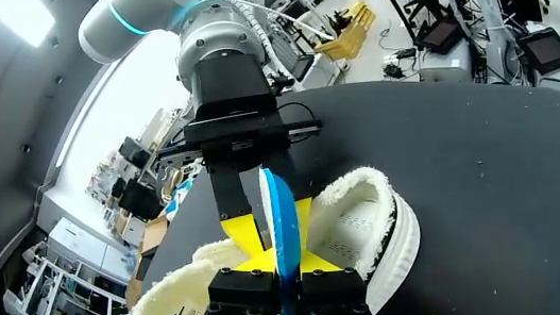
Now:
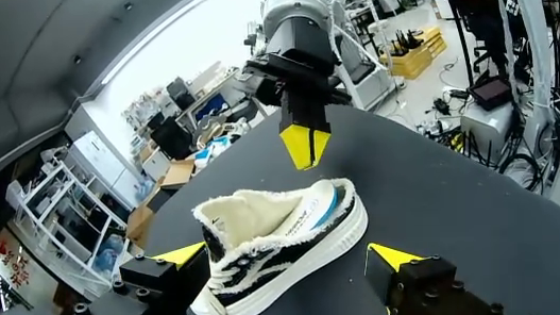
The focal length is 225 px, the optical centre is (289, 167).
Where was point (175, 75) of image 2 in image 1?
[123, 136]
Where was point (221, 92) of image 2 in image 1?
[172, 138]
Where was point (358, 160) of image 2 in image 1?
[353, 141]
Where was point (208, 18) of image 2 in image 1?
[138, 69]
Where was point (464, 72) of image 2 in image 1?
[403, 31]
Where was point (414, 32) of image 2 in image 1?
[341, 12]
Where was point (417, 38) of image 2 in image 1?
[345, 17]
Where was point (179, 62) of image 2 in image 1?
[123, 121]
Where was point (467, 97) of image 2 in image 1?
[414, 53]
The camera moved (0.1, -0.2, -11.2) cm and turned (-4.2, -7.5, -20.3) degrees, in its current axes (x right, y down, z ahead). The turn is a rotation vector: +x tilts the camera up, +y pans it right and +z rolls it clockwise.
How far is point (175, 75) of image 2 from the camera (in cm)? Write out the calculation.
Same point in image 1: (123, 136)
Lens distortion: too large to triangulate
Depth ≈ 395.6 cm
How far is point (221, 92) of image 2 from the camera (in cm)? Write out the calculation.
Same point in image 1: (172, 138)
Lens distortion: too large to triangulate
Depth ≈ 417.3 cm
